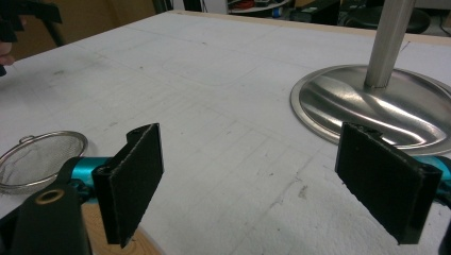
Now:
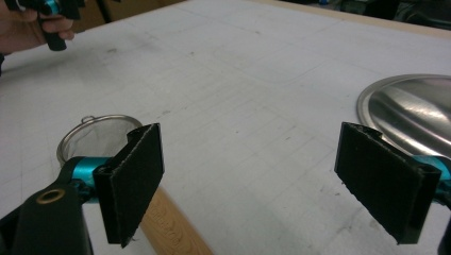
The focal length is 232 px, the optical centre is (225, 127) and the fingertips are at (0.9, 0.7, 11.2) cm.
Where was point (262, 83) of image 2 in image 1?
[206, 87]
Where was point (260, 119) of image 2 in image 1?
[203, 119]
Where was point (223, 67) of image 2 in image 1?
[171, 77]
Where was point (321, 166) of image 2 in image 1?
[258, 152]
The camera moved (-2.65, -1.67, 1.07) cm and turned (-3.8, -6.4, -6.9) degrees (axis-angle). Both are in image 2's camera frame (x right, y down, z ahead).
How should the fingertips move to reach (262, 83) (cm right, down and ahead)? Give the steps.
Match in image 1: (206, 87)
Lens distortion: small
Without the rotation = (206, 87) rotated by (3.8, 6.4, 6.9) degrees = (238, 71)
Disparity in x = 238 - 262 = -24 px
Pixels from centre = 238 - 225 = 13 px
Depth = (focal length * move right - pixels from centre * move ahead) / disparity = (232 * (-2.65) - 13 * 1.07) / (-24) = (-614.8 - 13.91) / (-24) = -628.71 / (-24) = 26.2 cm
Right of the camera = (x - centre x) * depth / focal length = (262 - 225) * 26.2 / 232 = 4.2 cm
Down from the camera = (y - centre y) * depth / focal length = (83 - 127) * 26.2 / 232 = -5.0 cm
From the fingertips = (right, down, depth) - fingertips = (4.2, -5.0, 26.2) - (0.9, 0.7, 11.2) = (3.3, -5.7, 15.0) cm
Between the fingers? no
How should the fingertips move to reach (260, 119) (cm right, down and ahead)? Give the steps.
Match in image 1: (203, 119)
Lens distortion: small
Without the rotation = (203, 119) rotated by (3.8, 6.4, 6.9) degrees = (231, 103)
Disparity in x = 231 - 260 = -29 px
Pixels from centre = 231 - 225 = 6 px
Depth = (focal length * move right - pixels from centre * move ahead) / disparity = (232 * (-2.65) - 6 * 1.07) / (-29) = (-614.8 - 6.42) / (-29) = -621.22 / (-29) = 21.4 cm
Right of the camera = (x - centre x) * depth / focal length = (260 - 225) * 21.4 / 232 = 3.2 cm
Down from the camera = (y - centre y) * depth / focal length = (119 - 127) * 21.4 / 232 = -0.7 cm
From the fingertips = (right, down, depth) - fingertips = (3.2, -0.7, 21.4) - (0.9, 0.7, 11.2) = (2.3, -1.4, 10.2) cm
Between the fingers? no
